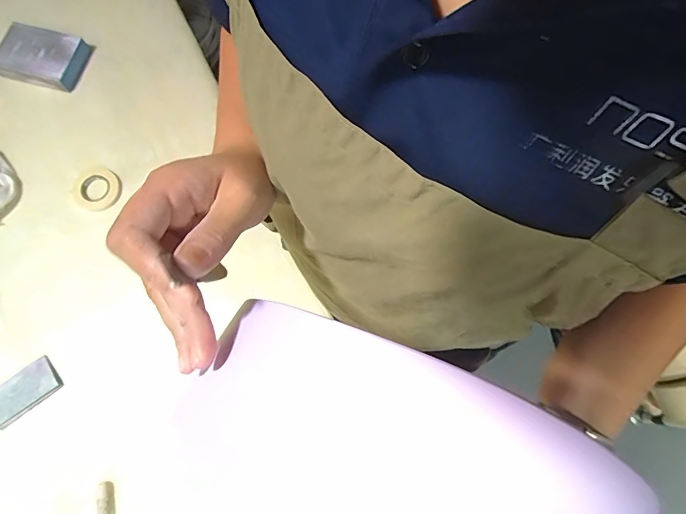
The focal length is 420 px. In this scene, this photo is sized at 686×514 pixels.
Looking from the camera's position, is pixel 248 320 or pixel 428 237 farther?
pixel 248 320

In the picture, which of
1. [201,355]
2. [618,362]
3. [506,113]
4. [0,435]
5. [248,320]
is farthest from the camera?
[0,435]

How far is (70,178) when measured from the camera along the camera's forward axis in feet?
1.62

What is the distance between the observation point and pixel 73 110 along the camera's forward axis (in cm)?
52.0

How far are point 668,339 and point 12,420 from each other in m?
0.59

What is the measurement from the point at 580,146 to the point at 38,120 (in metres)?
0.60

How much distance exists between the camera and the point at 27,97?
0.51 m

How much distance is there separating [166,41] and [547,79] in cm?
57.7

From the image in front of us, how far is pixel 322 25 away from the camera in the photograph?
177 mm

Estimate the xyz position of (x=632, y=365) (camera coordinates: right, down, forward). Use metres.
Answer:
(0.205, 0.077, 0.317)

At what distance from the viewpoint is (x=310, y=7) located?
178mm

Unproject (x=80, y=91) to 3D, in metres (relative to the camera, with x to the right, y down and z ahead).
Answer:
(-0.343, -0.216, 0.525)

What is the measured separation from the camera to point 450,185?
16.9 centimetres

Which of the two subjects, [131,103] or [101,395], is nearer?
[101,395]

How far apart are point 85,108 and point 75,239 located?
0.591 feet

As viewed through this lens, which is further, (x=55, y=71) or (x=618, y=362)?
(x=55, y=71)

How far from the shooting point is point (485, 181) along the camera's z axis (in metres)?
0.16

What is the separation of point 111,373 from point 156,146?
28.6 cm

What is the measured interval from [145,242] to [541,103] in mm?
161

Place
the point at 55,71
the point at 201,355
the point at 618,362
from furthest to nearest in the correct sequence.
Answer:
the point at 55,71 → the point at 618,362 → the point at 201,355

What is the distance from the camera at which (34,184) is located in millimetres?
484

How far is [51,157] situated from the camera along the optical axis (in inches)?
19.54

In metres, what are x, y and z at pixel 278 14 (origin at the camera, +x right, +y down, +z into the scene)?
(-0.029, -0.108, 0.186)
